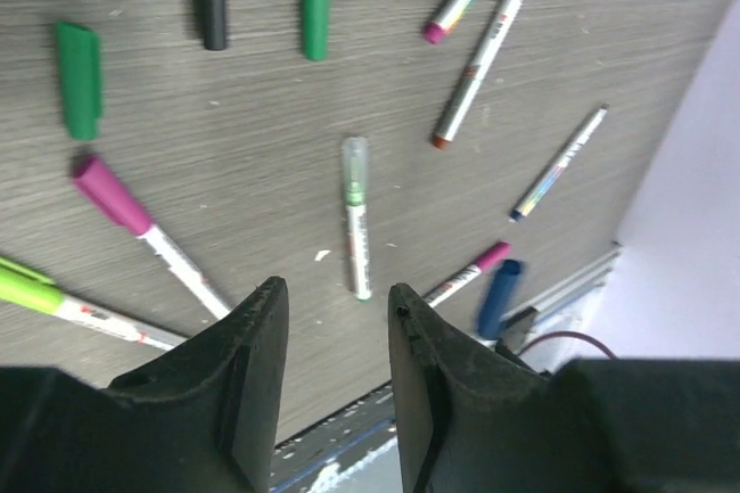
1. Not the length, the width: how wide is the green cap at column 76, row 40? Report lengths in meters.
Something like 0.014 meters.
